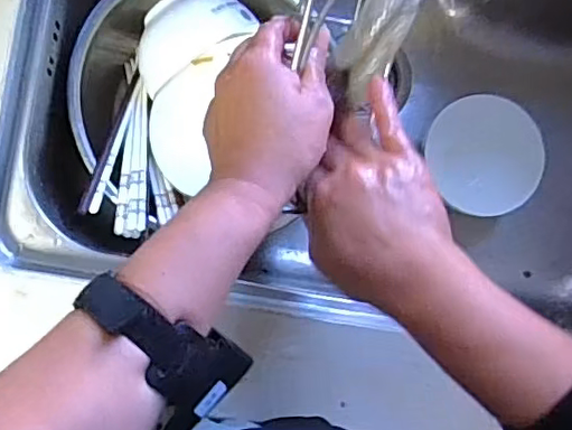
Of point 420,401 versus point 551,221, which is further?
point 551,221

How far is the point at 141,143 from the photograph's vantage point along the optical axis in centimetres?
62.9

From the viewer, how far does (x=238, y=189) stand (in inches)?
14.40

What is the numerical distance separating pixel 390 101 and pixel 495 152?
353 millimetres

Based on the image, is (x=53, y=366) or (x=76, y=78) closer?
(x=53, y=366)

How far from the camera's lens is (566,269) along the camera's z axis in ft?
2.598

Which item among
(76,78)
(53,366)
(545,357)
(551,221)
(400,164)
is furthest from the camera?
(551,221)

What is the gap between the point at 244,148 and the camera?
0.379 metres

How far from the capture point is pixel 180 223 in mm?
358

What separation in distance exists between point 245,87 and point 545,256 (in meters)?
0.548

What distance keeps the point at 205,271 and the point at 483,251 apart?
54.4 centimetres

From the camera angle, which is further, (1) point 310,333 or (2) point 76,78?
(2) point 76,78

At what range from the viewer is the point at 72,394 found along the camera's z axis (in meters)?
0.297

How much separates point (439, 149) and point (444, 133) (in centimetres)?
1.9

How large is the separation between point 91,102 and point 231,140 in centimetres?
34.1

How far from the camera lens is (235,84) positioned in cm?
38.9

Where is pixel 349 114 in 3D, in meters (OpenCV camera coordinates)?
(0.041, -0.068, 0.444)

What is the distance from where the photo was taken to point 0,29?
0.485 m

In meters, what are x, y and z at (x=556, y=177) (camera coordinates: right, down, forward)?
(0.327, -0.046, 0.822)

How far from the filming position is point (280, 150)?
0.375m

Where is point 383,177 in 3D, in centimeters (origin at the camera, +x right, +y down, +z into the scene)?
(5.7, -2.3, 39.8)

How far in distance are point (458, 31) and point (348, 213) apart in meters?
0.496

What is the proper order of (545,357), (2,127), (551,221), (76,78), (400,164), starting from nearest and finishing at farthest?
(545,357) < (400,164) < (2,127) < (76,78) < (551,221)
